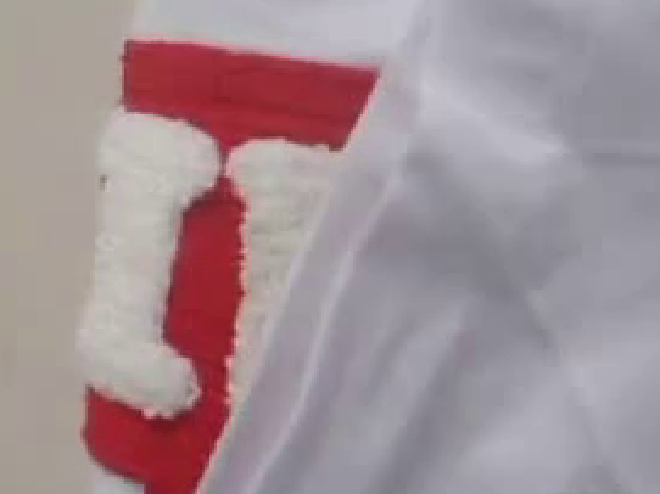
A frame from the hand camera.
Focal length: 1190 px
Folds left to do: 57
From where this photo was taken, how far away is the point at (186, 268)? In cm, please.
=> 17.7 centimeters
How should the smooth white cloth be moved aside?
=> Pinch its edge and lift gently.
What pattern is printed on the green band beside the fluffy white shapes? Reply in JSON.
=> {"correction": "The band beside the fluffy white shapes is red, not green.", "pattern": "no printed pattern is visible"}
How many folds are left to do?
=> There are 57 folds left to do.
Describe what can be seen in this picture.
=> A smooth white cloth with soft folds covers the right side of the view. On the left, partly hidden by it, is a red and white item with raised, fluffy white shapes on the red part. A plain beige surface shows at the far left.
Would you say the spot at (62, 32) lies more than 10 centimeters from where the camera is? Return a boolean.
=> True
